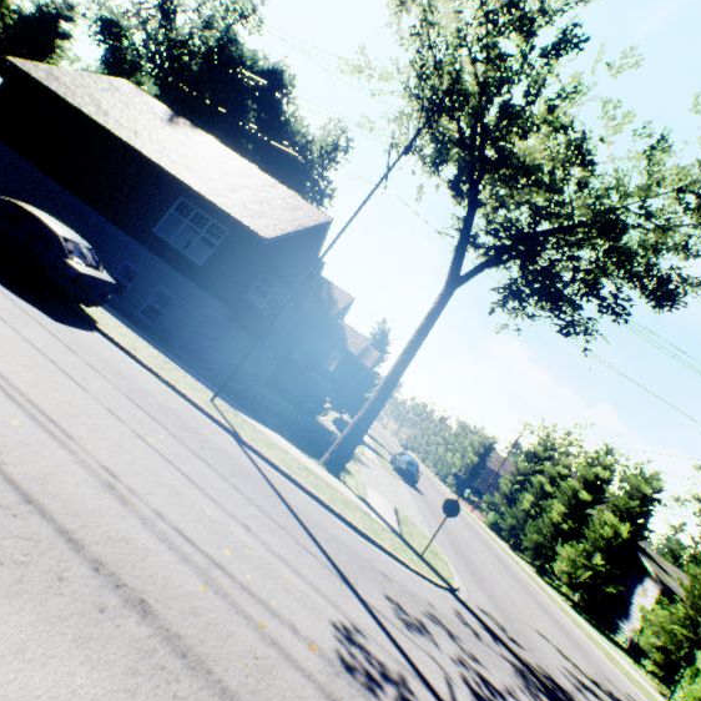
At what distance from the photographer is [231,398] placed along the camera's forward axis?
1384 centimetres

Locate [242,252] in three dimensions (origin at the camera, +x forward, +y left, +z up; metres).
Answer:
(17.83, 4.83, 4.41)

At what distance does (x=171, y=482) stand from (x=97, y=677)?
3262mm

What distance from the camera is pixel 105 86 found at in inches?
882

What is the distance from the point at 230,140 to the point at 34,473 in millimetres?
45509

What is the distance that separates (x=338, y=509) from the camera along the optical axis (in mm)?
10169

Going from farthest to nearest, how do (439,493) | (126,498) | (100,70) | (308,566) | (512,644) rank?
(100,70) > (439,493) > (512,644) > (308,566) > (126,498)

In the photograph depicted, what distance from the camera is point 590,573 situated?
1050 inches

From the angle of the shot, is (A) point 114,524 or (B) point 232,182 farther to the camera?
(B) point 232,182

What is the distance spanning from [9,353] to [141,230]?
13.8 m

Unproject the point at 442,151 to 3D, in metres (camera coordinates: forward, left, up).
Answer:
(16.38, -3.86, 8.37)

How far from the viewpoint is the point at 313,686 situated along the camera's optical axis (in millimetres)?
4109

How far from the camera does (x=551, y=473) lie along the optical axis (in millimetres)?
37896

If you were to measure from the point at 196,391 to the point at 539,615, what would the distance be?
15.7 meters

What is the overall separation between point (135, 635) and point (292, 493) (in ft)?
20.0

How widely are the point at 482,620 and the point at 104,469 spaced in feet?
31.3

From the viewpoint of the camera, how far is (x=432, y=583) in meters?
10.1

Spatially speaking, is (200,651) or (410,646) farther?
(410,646)

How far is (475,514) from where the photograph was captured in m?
49.0

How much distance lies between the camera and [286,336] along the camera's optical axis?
105 ft

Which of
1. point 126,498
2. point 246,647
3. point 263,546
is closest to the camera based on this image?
point 246,647

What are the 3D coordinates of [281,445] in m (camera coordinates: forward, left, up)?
(12.39, 2.11, -2.90)

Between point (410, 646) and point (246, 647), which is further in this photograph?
point (410, 646)
